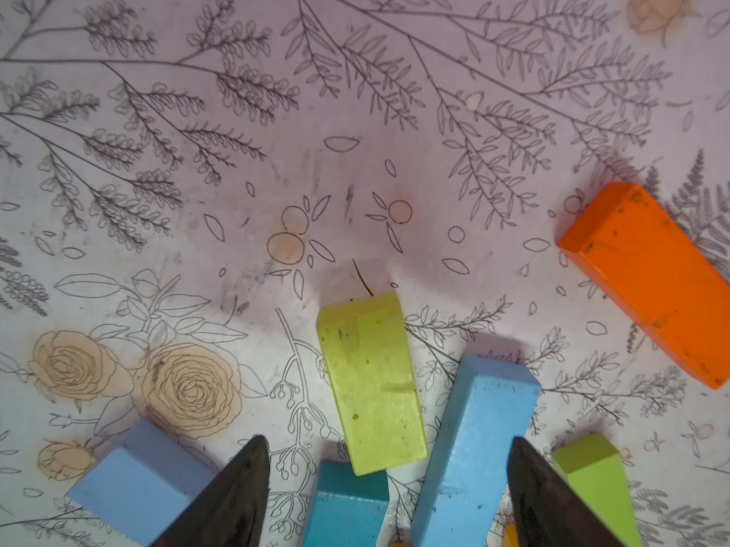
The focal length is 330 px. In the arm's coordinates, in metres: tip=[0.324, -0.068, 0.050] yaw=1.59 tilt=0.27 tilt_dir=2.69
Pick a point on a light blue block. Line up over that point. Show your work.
Light blue block: pixel (474, 446)
Spot straight below the gripper: (383, 396)
Offset right in the image: about 0.036 m
Offset up in the image: about -0.024 m
Image right, in the arm's axes = (cos(yaw), sin(yaw)) = (cos(1.59), sin(1.59)) = (-0.019, 1.000)
Image up, in the arm's axes = (-sin(yaw), cos(yaw)) = (-1.000, -0.019)
Move = offset right * image right + offset up * image up = 0.036 * (-0.019, 1.000) + (-0.024) * (-1.000, -0.019) = (0.023, 0.036) m
New position = tip + move = (0.324, -0.068) + (0.023, 0.036) = (0.347, -0.032) m
Length of the move = sqrt(0.023^2 + 0.036^2) = 0.043 m
Lined up before the move (within 0.02 m)? 0.043 >= 0.02, so no
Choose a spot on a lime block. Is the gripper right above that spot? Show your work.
Lime block: pixel (374, 385)
Spot straight below the gripper: (383, 396)
Offset right in the image: about -0.003 m
Offset up in the image: about 0.004 m
Image right, in the arm's axes = (cos(yaw), sin(yaw)) = (cos(1.59), sin(1.59)) = (-0.019, 1.000)
Image up, in the arm's axes = (-sin(yaw), cos(yaw)) = (-1.000, -0.019)
Move = offset right * image right + offset up * image up = -0.003 * (-0.019, 1.000) + 0.004 * (-1.000, -0.019) = (-0.004, -0.003) m
New position = tip + move = (0.324, -0.068) + (-0.004, -0.003) = (0.320, -0.071) m
Length of the move = sqrt((-0.004)^2 + (-0.003)^2) = 0.005 m
Lined up (within 0.02 m)? 0.005 < 0.02, so yes
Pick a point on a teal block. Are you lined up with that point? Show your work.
Teal block: pixel (346, 504)
Spot straight below the gripper: (383, 396)
Offset right in the image: about -0.014 m
Offset up in the image: about -0.044 m
Image right, in the arm's axes = (cos(yaw), sin(yaw)) = (cos(1.59), sin(1.59)) = (-0.019, 1.000)
Image up, in the arm's axes = (-sin(yaw), cos(yaw)) = (-1.000, -0.019)
Move = offset right * image right + offset up * image up = -0.014 * (-0.019, 1.000) + (-0.044) * (-1.000, -0.019) = (0.044, -0.013) m
New position = tip + move = (0.324, -0.068) + (0.044, -0.013) = (0.368, -0.081) m
Length of the move = sqrt(0.044^2 + (-0.013)^2) = 0.046 m
Lined up (within 0.02 m)? 0.046 >= 0.02, so no
